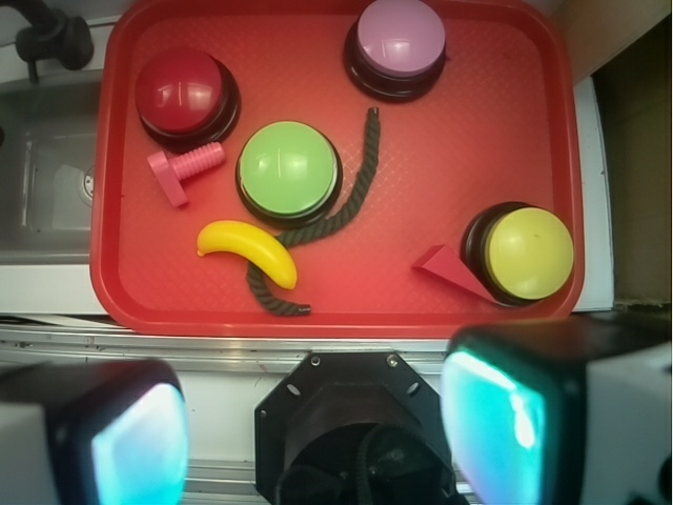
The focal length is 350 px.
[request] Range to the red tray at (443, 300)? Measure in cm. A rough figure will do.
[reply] 28 centimeters
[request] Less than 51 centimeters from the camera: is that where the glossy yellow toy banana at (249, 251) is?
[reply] yes
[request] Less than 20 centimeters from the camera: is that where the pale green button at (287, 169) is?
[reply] no
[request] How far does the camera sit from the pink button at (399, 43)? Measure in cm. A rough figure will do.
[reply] 26 centimeters
